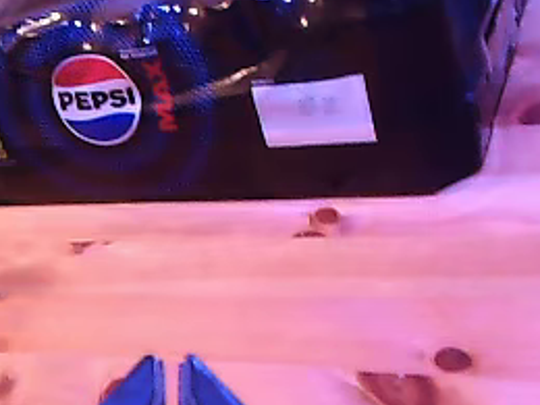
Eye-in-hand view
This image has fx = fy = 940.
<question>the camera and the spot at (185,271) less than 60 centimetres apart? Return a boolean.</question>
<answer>true</answer>
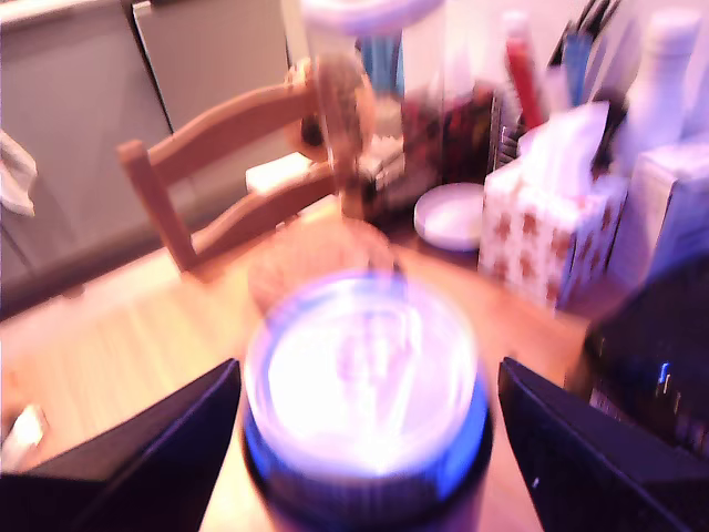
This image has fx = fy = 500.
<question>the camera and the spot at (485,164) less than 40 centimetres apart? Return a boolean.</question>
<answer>false</answer>
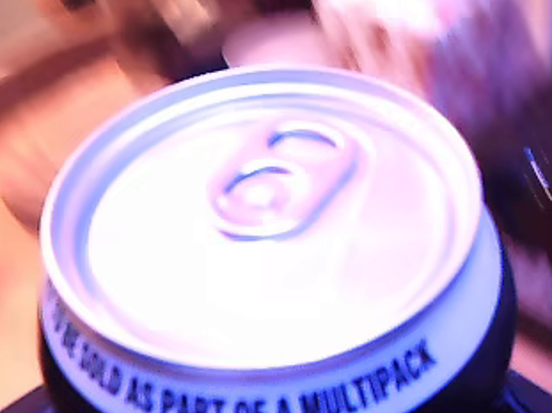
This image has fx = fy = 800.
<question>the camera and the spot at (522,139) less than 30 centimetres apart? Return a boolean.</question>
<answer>false</answer>
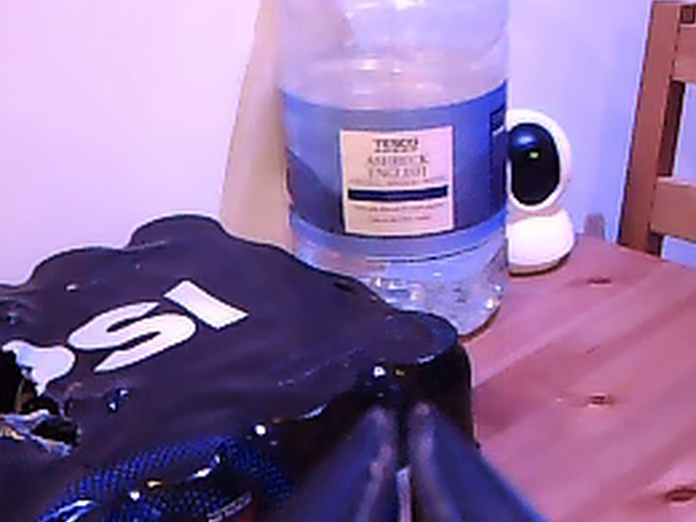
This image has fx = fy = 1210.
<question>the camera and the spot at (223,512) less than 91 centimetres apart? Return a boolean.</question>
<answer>true</answer>
